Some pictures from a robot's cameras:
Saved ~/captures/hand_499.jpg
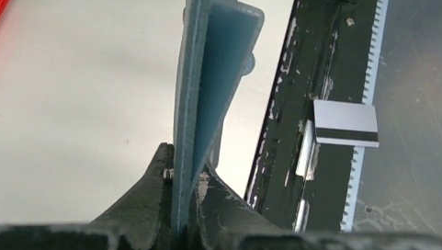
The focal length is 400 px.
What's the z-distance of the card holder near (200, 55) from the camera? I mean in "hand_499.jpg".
3.2 inches
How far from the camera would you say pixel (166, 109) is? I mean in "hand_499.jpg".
17.8 inches
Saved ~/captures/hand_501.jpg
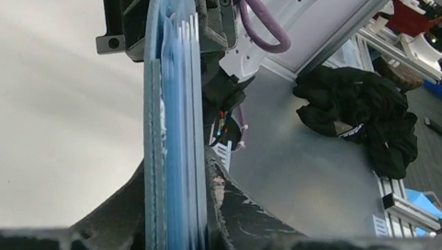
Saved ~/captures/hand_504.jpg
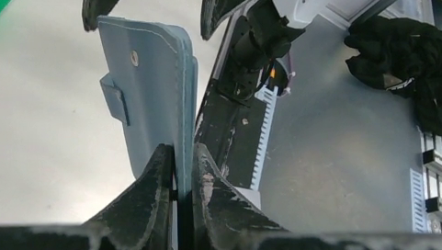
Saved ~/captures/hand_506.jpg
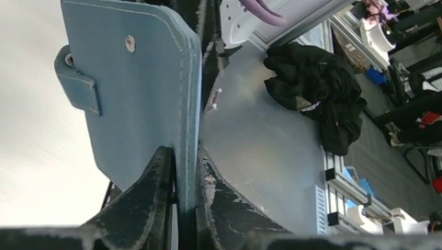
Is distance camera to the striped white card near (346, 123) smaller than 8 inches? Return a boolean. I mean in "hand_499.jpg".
False
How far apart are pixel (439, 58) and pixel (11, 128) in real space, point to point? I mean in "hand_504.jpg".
34.3 inches
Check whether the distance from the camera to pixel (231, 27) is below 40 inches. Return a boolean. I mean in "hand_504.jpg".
True
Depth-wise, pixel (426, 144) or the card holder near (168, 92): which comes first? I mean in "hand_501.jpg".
The card holder near (168, 92)
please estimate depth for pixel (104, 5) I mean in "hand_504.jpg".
9.7 inches
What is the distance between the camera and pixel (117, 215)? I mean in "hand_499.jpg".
3.3 inches
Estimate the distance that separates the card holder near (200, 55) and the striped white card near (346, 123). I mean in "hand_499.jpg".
17.8 inches
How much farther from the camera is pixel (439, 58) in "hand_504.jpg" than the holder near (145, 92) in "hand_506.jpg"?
30.1 inches
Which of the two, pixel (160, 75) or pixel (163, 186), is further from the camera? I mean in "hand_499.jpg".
Pixel (160, 75)
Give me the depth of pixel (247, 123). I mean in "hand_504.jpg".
26.9 inches
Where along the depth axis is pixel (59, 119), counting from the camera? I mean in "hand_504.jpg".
20.4 inches
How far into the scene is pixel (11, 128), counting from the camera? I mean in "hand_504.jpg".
19.0 inches
